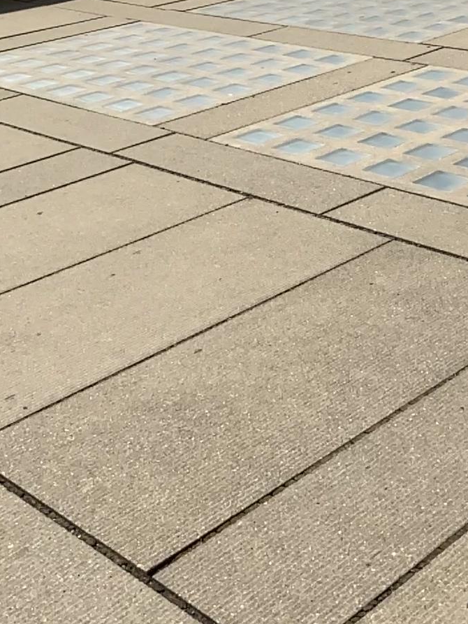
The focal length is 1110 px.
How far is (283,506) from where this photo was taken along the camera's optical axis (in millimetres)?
2554

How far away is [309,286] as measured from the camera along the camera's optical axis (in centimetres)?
364

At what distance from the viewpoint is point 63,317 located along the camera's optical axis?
3549mm

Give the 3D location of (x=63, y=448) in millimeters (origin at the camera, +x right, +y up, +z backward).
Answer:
(-420, -334, -2851)

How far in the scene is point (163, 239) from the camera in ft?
13.4

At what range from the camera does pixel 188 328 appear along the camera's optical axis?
11.2ft

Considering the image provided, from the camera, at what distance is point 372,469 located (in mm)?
2653

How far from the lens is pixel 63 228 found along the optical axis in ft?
14.0

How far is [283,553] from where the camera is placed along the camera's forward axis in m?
2.41

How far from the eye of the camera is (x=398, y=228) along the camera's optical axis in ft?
13.4
